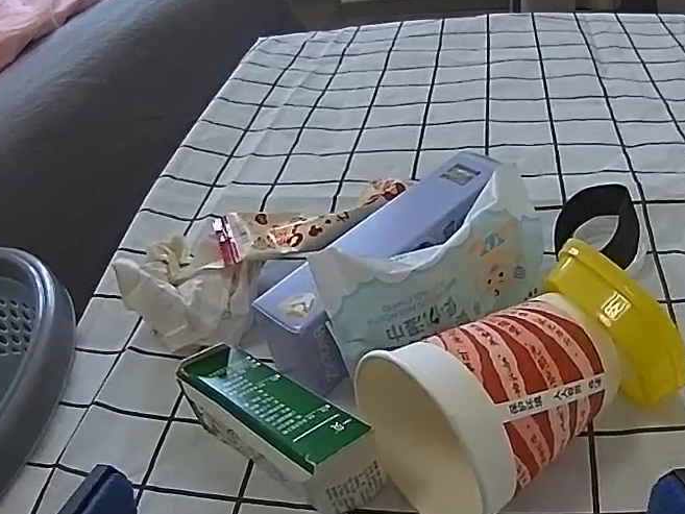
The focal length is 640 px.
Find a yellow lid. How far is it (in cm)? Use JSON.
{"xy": [622, 332], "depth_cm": 21.9}
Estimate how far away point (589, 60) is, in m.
0.521
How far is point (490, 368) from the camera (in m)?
0.204
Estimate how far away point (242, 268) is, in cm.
31.4
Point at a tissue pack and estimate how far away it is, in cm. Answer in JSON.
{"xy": [445, 274], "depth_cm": 25.6}
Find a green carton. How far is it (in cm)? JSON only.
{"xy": [278, 431], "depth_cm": 21.7}
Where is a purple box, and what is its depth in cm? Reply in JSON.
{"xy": [383, 233], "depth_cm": 30.0}
